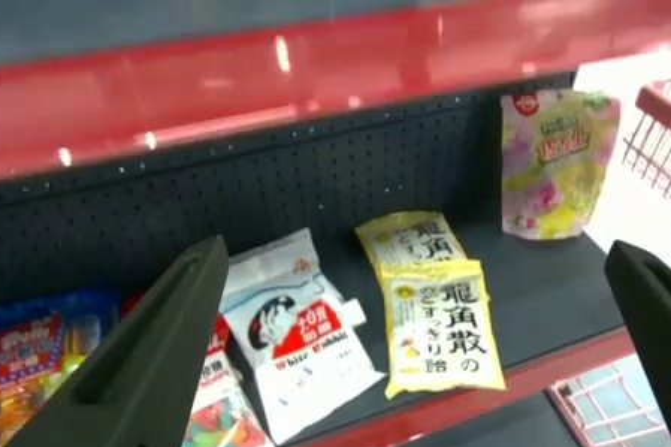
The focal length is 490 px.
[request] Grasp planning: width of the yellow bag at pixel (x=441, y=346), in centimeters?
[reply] ~12.2 centimeters
